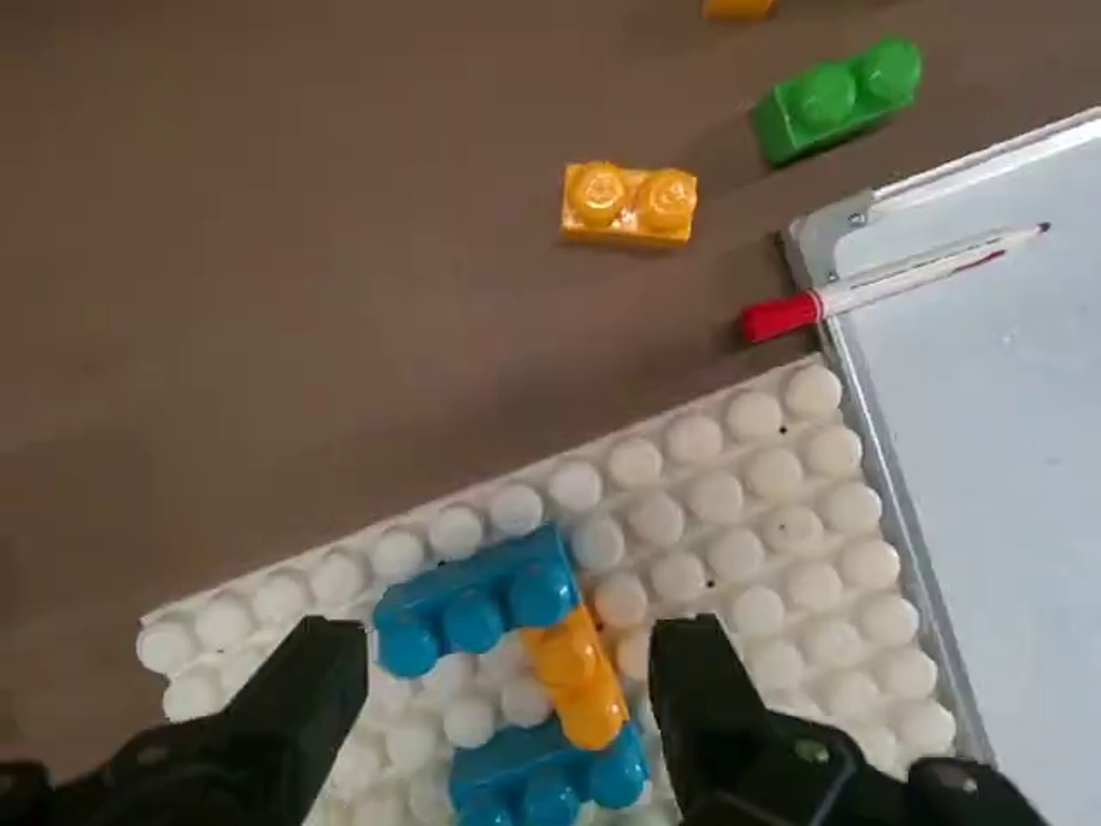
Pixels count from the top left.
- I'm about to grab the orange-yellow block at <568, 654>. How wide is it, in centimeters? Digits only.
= 3.1
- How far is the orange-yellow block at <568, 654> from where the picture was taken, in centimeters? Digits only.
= 29.9
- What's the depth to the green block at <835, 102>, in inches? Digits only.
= 11.6
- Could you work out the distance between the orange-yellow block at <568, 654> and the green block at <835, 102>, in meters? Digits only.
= 0.275
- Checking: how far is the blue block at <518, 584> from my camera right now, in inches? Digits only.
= 11.6
